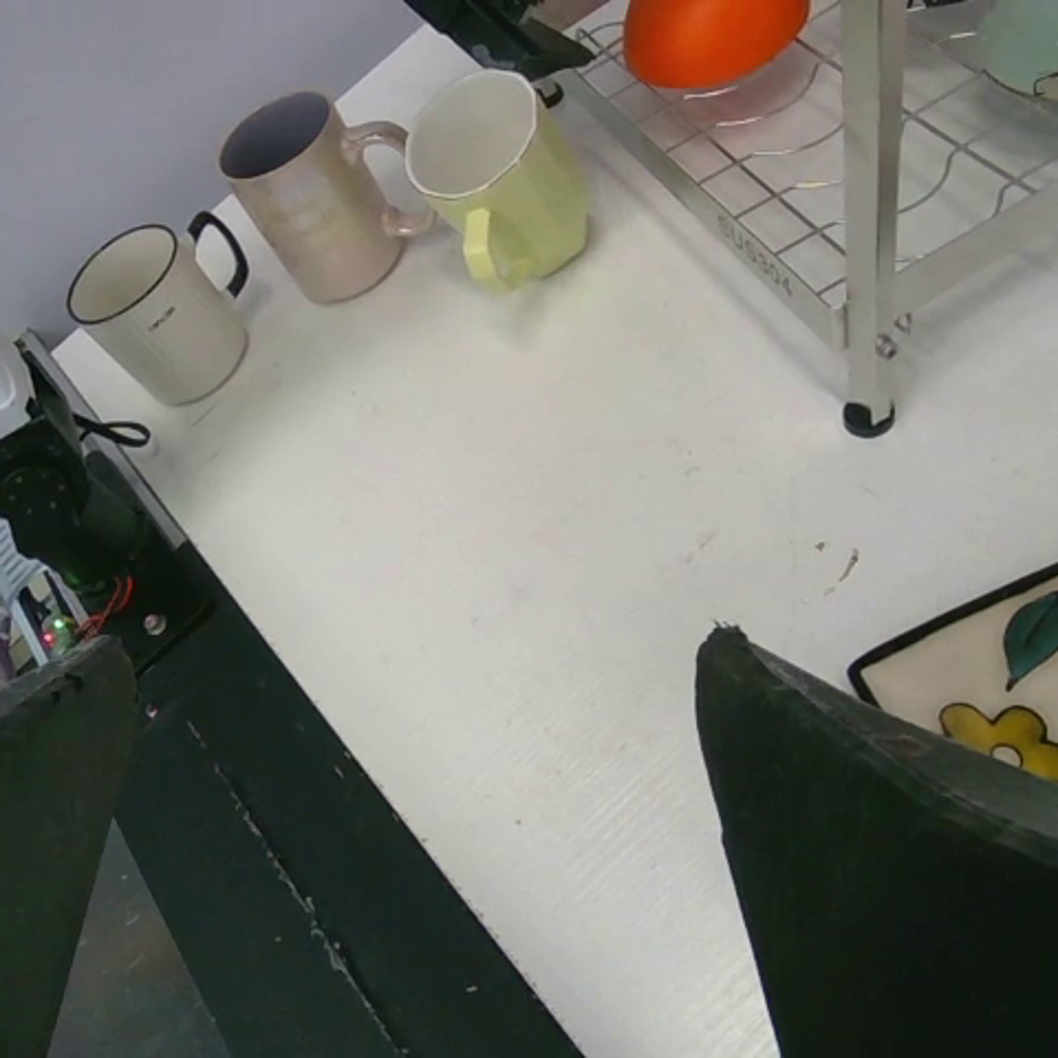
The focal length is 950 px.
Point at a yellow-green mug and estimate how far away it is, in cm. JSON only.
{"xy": [501, 144], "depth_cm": 54.7}
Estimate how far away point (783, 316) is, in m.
0.518
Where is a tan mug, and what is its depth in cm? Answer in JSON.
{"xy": [311, 197], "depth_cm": 60.4}
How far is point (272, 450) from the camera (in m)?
0.629
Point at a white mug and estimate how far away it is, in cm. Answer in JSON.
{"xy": [155, 309], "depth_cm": 61.8}
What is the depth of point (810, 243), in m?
0.526
